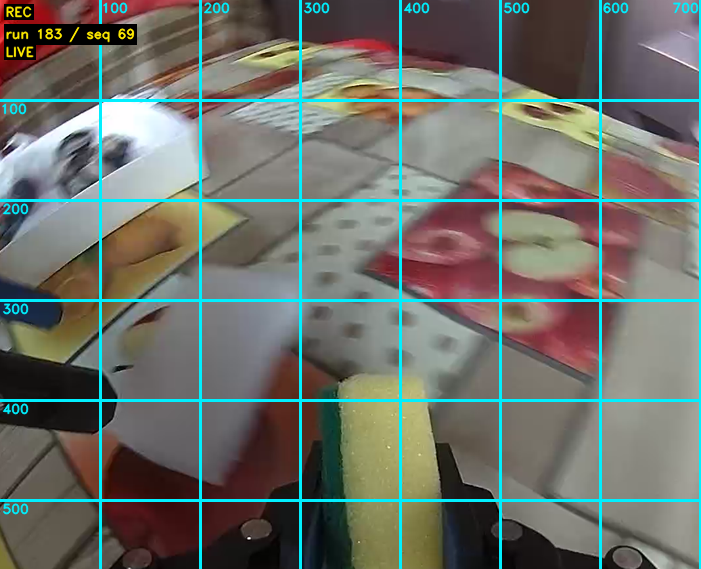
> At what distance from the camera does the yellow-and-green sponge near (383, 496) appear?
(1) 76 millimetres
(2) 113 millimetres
(1) 76 millimetres
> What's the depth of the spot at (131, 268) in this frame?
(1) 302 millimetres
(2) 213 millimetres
(2) 213 millimetres
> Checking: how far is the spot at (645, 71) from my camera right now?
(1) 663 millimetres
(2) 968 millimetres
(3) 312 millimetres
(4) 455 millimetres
(4) 455 millimetres
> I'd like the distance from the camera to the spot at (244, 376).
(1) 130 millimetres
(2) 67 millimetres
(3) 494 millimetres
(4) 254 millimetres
(1) 130 millimetres
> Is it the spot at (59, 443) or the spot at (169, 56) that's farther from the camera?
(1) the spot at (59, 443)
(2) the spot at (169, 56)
(2) the spot at (169, 56)
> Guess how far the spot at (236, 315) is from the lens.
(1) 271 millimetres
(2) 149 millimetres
(2) 149 millimetres
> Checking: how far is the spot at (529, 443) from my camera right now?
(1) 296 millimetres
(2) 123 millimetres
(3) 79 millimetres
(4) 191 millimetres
(2) 123 millimetres
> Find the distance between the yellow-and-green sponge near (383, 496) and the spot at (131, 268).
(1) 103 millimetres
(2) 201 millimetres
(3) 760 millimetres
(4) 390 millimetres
(2) 201 millimetres
